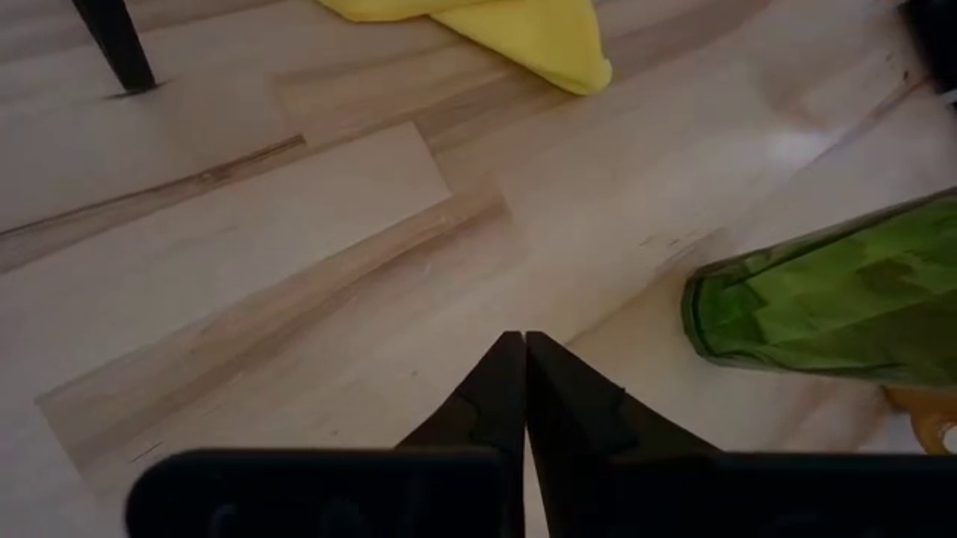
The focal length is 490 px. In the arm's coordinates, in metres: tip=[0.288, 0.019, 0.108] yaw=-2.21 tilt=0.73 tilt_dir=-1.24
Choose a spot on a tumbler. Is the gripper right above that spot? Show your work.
Tumbler: at (838, 299)
Going straight down, the gripper lands at: (386, 372)
Gap right in the picture ≈ 0.167 m
Gap up in the picture ≈ 0.030 m
Picture right, in the arm's axes = (cos(yaw), sin(yaw)) = (cos(-2.21), sin(-2.21)) = (-0.597, -0.803)
Picture up, in the arm's axes = (-sin(yaw), cos(yaw)) = (0.803, -0.597)
Move = gap right · picture right + gap up · picture up = 0.167 · (-0.597, -0.803) + 0.030 · (0.803, -0.597) = (-0.076, -0.152) m
Goal = tip + move = (0.288, 0.019) + (-0.076, -0.152) = (0.212, -0.133) m
Distance to move = √((-0.076)² + (-0.152)²) = 0.170 m
Lined up (within 0.02 m)? 0.170 ≥ 0.02, so no
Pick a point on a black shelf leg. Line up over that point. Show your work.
Black shelf leg: at (111, 44)
Going straight down, the gripper lands at: (386, 372)
Gap right in the picture ≈ -0.108 m
Gap up in the picture ≈ 0.104 m
Picture right, in the arm's axes = (cos(yaw), sin(yaw)) = (cos(-2.21), sin(-2.21)) = (-0.597, -0.803)
Picture up, in the arm's axes = (-sin(yaw), cos(yaw)) = (0.803, -0.597)
Move = gap right · picture right + gap up · picture up = -0.108 · (-0.597, -0.803) + 0.104 · (0.803, -0.597) = (0.148, 0.025) m
Goal = tip + move = (0.288, 0.019) + (0.148, 0.025) = (0.436, 0.044) m
Distance to move = √(0.148² + 0.025²) = 0.150 m
Already lined up (within 0.02 m)? 0.150 ≥ 0.02, so no
